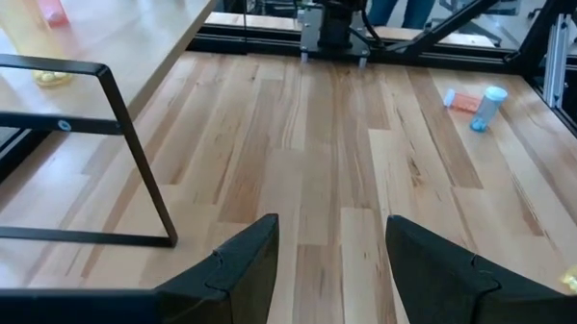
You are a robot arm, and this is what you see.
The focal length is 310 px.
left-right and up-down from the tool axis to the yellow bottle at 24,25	18.4 cm to the left, 7.7 cm up.
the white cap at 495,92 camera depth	41.5 cm.
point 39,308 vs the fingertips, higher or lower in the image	Lower.
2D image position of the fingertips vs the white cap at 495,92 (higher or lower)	Lower.
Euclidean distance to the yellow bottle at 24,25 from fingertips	22.8 cm.
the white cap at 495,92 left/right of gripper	Right.
